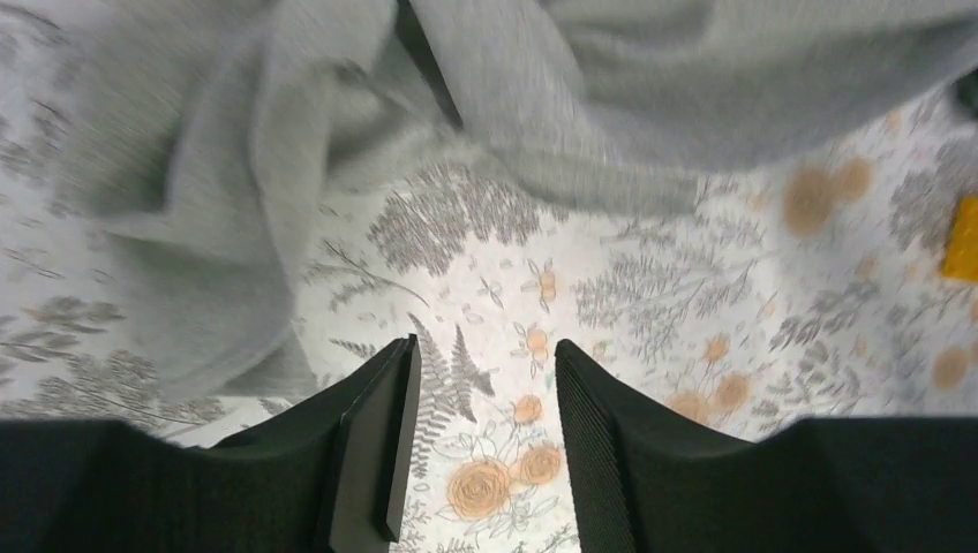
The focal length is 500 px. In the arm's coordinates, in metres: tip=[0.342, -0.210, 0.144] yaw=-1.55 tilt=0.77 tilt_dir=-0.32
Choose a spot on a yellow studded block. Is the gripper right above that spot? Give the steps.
Yellow studded block: pixel (955, 264)
Spot straight below the gripper: (416, 282)
Gap right in the picture ≈ 0.414 m
Gap up in the picture ≈ -0.004 m
Picture right, in the arm's axes = (cos(yaw), sin(yaw)) = (cos(-1.55), sin(-1.55)) = (0.021, -1.000)
Picture up, in the arm's axes = (-sin(yaw), cos(yaw)) = (1.000, 0.021)
Move = gap right × picture right + gap up × picture up = 0.414 × (0.021, -1.000) + (-0.004) × (1.000, 0.021) = (0.005, -0.414) m
New position = tip + move = (0.342, -0.210) + (0.005, -0.414) = (0.347, -0.624) m
Length of the move = √(0.005² + (-0.414)²) = 0.414 m
Lined up (within 0.02 m)? 0.414 ≥ 0.02, so no
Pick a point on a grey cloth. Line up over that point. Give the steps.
Grey cloth: pixel (260, 103)
Spot straight below the gripper: (416, 282)
Gap right in the picture ≈ -0.063 m
Gap up in the picture ≈ 0.075 m
Picture right, in the arm's axes = (cos(yaw), sin(yaw)) = (cos(-1.55), sin(-1.55)) = (0.021, -1.000)
Picture up, in the arm's axes = (-sin(yaw), cos(yaw)) = (1.000, 0.021)
Move = gap right × picture right + gap up × picture up = -0.063 × (0.021, -1.000) + 0.075 × (1.000, 0.021) = (0.074, 0.065) m
New position = tip + move = (0.342, -0.210) + (0.074, 0.065) = (0.416, -0.145) m
Length of the move = √(0.074² + 0.065²) = 0.098 m
Lined up already (within 0.02 m)? 0.098 ≥ 0.02, so no
